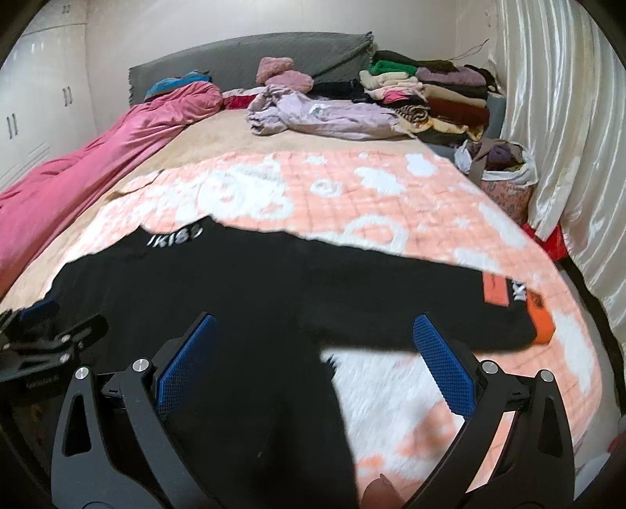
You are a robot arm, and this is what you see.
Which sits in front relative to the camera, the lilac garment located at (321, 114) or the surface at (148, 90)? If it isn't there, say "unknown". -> lilac garment located at (321, 114)
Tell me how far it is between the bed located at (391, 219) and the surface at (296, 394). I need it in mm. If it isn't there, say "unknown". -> 296
